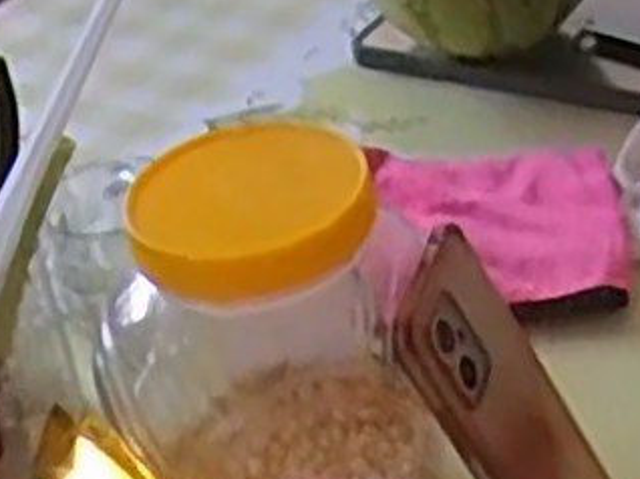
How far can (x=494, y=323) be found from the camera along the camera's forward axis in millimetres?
537

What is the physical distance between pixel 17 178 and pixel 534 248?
0.914ft

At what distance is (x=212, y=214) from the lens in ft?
1.708

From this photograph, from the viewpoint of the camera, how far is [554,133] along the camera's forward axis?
2.941 feet

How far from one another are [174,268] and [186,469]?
0.093 meters

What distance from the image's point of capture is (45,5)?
1153 millimetres

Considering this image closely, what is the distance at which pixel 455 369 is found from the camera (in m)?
0.506

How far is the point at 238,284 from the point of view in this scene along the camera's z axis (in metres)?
0.509

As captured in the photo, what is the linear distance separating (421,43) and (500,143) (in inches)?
3.46

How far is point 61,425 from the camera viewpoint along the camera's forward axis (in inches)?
25.66

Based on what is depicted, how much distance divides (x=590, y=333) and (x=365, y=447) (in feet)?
0.534

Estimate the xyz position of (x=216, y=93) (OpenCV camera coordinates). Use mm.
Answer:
(-74, -105, 969)

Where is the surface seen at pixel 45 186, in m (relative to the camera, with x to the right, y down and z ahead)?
(-0.129, -0.026, 0.649)

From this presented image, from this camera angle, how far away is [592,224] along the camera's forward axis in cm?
74.7

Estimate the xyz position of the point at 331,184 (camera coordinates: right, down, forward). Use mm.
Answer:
(4, -22, 523)

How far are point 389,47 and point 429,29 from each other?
0.255 feet

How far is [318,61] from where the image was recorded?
3.215ft
